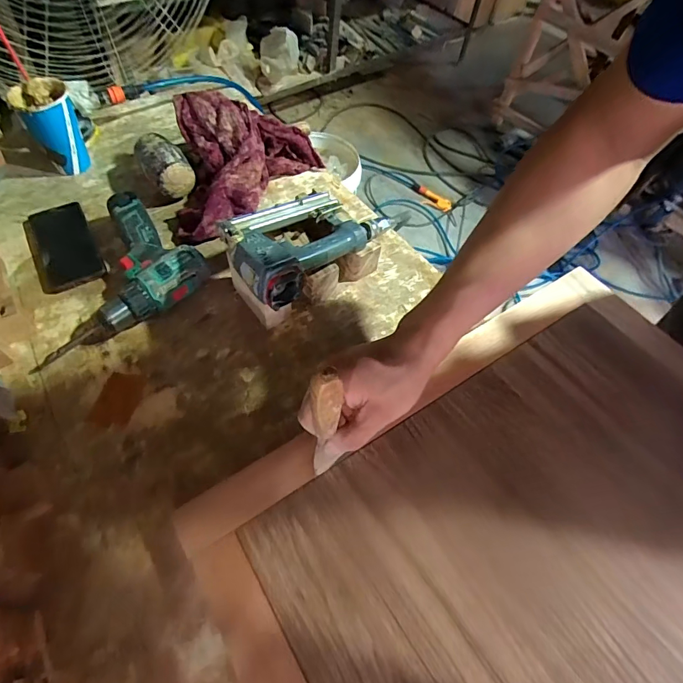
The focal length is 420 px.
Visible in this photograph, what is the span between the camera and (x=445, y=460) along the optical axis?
44.3 centimetres

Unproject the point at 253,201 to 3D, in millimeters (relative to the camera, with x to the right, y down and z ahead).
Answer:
(-138, -220, 639)

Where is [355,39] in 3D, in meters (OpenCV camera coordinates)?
(0.061, -1.407, 1.919)

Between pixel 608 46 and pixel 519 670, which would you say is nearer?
pixel 519 670

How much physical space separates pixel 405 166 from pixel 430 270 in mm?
1524

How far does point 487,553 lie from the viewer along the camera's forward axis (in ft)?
1.354

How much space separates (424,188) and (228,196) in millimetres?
1402

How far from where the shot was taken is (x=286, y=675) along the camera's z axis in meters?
0.346

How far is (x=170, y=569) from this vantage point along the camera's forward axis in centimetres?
39.7

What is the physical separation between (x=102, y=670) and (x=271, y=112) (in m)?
2.138

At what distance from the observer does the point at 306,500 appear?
0.413 m

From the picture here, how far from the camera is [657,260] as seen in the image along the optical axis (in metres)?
1.626

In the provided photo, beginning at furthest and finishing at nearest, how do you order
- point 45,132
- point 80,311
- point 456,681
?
point 45,132, point 80,311, point 456,681

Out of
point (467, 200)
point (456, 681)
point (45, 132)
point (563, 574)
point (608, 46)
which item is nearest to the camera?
point (456, 681)

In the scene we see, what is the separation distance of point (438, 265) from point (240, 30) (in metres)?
1.385

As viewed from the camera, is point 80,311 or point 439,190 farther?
point 439,190

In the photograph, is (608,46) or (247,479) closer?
(247,479)

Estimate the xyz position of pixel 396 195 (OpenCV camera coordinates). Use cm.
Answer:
(22.3, -61.4, 176.2)

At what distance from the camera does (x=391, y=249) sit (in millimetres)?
637

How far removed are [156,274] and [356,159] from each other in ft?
3.740

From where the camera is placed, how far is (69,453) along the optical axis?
446 millimetres

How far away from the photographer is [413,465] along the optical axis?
0.435 m

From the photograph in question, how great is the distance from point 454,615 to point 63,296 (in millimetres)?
591
